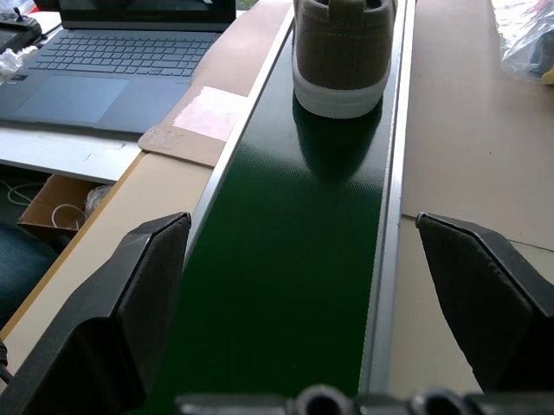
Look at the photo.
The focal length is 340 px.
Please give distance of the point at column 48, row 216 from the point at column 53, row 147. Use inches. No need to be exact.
20 in

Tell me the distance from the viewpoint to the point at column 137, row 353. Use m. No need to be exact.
0.06 m

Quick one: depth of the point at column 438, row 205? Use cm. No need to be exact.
21 cm

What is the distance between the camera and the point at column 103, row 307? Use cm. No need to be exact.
6 cm

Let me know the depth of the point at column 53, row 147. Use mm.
397 mm

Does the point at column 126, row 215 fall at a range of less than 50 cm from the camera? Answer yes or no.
yes

